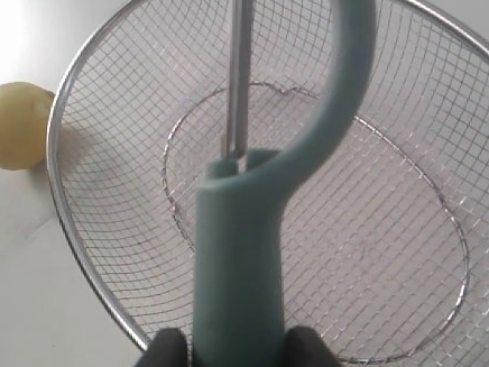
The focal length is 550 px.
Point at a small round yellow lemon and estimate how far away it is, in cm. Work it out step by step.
Location: (10, 125)
Edge pixels: (2, 167), (15, 81)
Apparent span = √((15 - 2)² + (167 - 81)²) = 87 px
True span ≈ 6.2 cm
Depth = focal length · true span / apparent span = 550 · 6.2 / 87 = 39.2 cm
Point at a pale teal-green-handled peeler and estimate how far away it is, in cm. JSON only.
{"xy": [241, 238], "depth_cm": 10.8}
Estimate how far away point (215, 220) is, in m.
0.110
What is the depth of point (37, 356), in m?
0.364
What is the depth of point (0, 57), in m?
0.493
